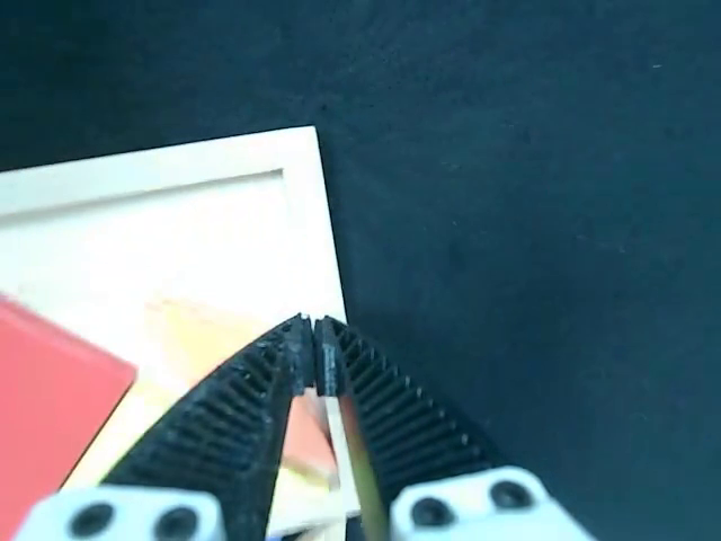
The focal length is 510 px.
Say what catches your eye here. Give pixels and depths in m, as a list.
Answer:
- red triangle [51, 400]: 0.143 m

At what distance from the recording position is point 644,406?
0.191 metres

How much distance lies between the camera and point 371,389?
0.103 m

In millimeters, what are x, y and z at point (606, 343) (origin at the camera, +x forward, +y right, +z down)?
(181, 89, 28)

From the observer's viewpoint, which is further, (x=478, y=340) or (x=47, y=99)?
(x=478, y=340)

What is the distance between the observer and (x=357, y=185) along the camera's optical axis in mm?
151

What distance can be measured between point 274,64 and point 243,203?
0.131ft

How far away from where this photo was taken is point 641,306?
0.597ft

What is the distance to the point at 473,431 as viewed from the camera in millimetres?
91

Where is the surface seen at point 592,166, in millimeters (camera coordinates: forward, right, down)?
(167, 77, -31)

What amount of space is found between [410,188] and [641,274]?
0.298 ft

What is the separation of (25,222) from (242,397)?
3.28 inches

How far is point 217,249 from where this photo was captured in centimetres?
14.7

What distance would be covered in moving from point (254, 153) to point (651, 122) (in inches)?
5.08

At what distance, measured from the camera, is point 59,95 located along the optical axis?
13.4 cm

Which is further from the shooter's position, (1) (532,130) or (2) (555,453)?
(2) (555,453)

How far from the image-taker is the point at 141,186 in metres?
0.139

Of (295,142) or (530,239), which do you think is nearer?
(295,142)
